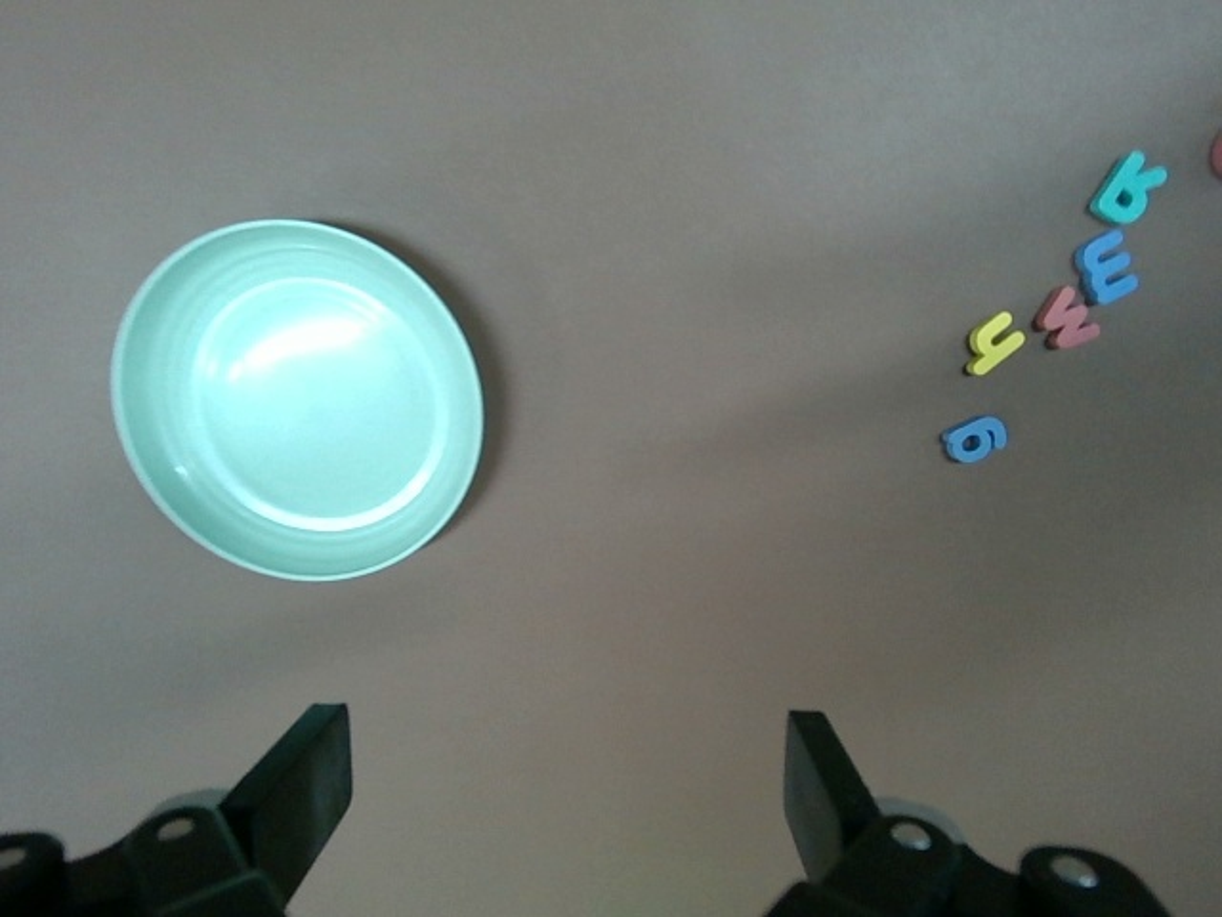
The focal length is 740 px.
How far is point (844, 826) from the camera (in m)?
0.114
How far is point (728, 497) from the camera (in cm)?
44.7
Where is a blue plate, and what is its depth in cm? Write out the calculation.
Position in the image: (294, 383)
Endpoints: (161, 264), (432, 536)
Apparent size = sqrt((432 - 161)^2 + (536 - 264)^2) = 384 px
True size ≈ 19.8 cm
Distance from the camera = focal length * true size / apparent size = 740 * 19.8 / 384 = 38.2 cm
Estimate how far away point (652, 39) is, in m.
0.382
